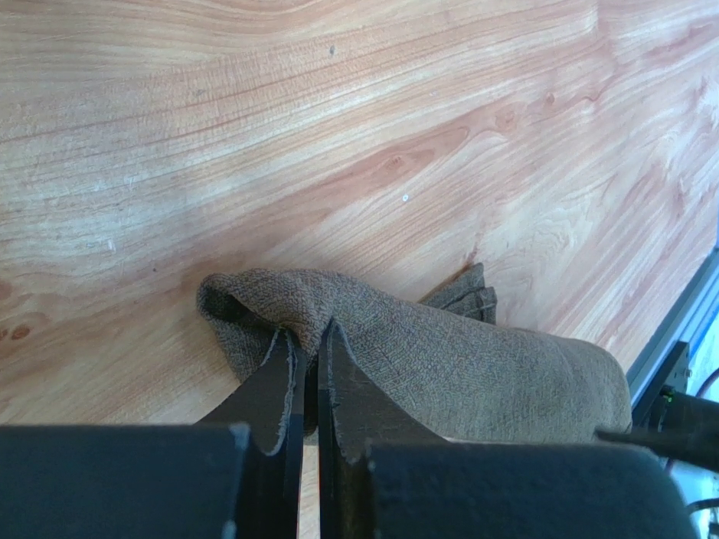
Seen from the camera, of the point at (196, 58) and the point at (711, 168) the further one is the point at (711, 168).
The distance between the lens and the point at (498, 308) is 10.8 in.
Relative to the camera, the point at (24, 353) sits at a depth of 4.4 in.
